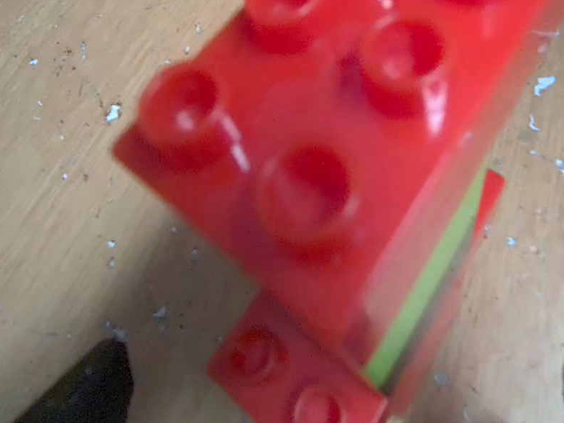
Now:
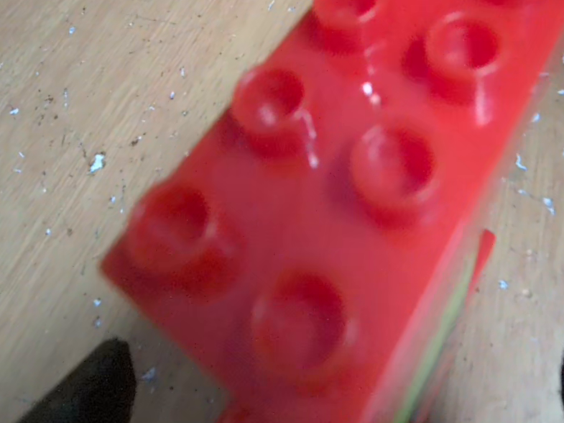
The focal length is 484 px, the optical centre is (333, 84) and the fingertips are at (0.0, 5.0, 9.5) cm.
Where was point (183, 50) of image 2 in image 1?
[199, 7]
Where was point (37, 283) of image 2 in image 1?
[54, 224]
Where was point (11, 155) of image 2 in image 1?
[30, 104]
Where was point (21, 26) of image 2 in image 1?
out of view
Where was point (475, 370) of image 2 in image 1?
[480, 321]
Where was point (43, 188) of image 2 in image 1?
[61, 136]
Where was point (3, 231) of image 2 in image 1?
[22, 174]
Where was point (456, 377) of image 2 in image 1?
[460, 326]
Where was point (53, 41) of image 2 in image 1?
out of view
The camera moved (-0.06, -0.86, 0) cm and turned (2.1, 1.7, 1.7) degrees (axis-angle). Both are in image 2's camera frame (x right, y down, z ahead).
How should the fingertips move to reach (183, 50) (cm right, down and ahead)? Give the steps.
Same point in image 1: (199, 7)
Lens distortion: small, but non-square pixels can throw off triangulation
Depth ≈ 22.2 cm
Right of the camera = (x - centre x) × depth / focal length = (183 - 333) × 22.2 / 484 = -6.9 cm
Down from the camera = (y - centre y) × depth / focal length = (50 - 84) × 22.2 / 484 = -1.6 cm
Offset = (right, down, depth) - fingertips = (-6.9, -1.6, 22.2) - (0.0, 5.0, 9.5) = (-6.9, -6.6, 12.7) cm
Between the fingers? no
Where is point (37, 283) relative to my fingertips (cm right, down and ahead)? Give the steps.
Same point in image 1: (54, 224)
Lens distortion: small, but non-square pixels can throw off triangulation
Depth ≈ 16.9 cm
Right of the camera ≈ -10.4 cm
Down from the camera ≈ 6.5 cm
Offset = (right, down, depth) - fingertips = (-10.4, 6.5, 16.9) - (0.0, 5.0, 9.5) = (-10.4, 1.5, 7.4) cm
Between the fingers? no
